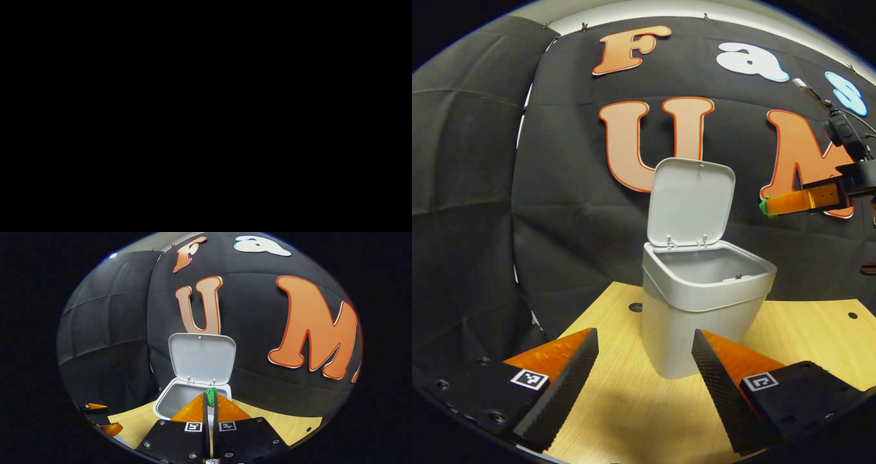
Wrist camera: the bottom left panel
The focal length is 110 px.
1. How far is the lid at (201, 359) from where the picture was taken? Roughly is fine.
30 centimeters.
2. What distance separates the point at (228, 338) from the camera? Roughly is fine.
25 centimeters.
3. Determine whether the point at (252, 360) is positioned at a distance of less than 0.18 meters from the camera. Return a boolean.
False
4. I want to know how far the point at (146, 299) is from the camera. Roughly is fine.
59 centimeters.
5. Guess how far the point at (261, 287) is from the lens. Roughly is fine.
21 centimeters.
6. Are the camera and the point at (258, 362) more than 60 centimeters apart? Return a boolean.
False
